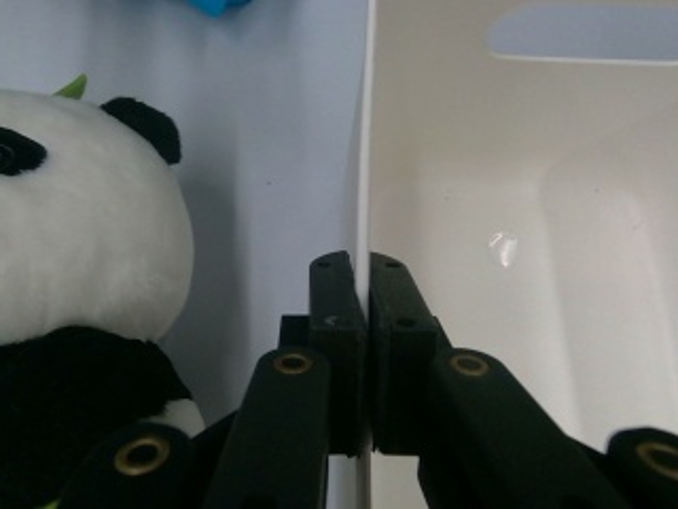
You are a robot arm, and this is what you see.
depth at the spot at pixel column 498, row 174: 246 millimetres
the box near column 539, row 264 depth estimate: 237 millimetres
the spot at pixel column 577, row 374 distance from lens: 223 millimetres
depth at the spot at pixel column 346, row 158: 253 millimetres
